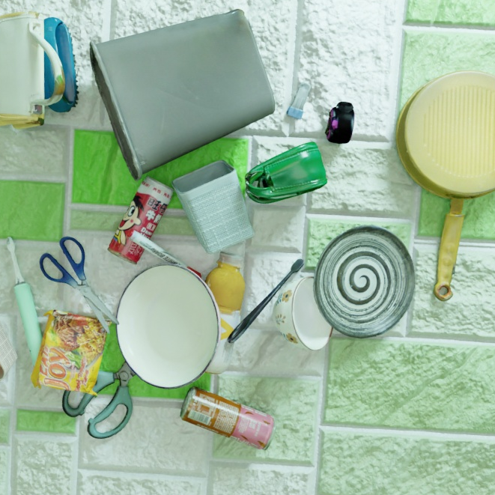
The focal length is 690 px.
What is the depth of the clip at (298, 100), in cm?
107.4
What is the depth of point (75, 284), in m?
1.086
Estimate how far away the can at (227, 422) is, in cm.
110.2
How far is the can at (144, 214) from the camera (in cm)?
107.7
